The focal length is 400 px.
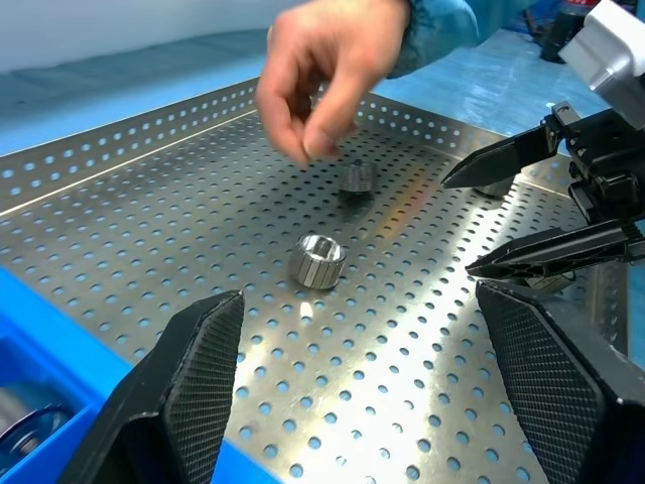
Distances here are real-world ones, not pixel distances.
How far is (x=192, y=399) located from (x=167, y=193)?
295 millimetres

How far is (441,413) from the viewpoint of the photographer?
0.214m

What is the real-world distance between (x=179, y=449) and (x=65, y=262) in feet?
0.826

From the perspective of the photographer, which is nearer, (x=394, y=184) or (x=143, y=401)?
(x=143, y=401)

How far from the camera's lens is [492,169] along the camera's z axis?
0.283 meters

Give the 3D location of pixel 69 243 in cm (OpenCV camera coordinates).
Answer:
(-17.9, 0.0, 27.8)

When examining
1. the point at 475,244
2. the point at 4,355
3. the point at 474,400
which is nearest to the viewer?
the point at 4,355

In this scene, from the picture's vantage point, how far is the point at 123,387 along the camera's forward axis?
0.216ft

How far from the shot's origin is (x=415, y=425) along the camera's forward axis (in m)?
0.207

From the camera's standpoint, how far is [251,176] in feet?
1.223

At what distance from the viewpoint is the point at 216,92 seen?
16.74 inches

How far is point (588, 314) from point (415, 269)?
118mm

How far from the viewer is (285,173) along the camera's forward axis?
387mm

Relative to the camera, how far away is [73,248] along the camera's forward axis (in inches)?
10.89

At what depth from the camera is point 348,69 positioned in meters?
0.236

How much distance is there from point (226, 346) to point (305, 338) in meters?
0.158

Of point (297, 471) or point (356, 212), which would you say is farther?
point (356, 212)

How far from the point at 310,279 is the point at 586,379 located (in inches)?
8.41

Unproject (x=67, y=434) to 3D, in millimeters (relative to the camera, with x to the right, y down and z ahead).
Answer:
(-88, 66, 135)

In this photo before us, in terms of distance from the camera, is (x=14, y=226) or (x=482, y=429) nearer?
(x=482, y=429)

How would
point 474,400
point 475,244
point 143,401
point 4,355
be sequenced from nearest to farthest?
point 143,401 → point 4,355 → point 474,400 → point 475,244

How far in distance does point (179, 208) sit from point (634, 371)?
31.3 centimetres

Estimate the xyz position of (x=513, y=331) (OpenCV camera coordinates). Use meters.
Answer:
(0.043, 0.020, 0.088)
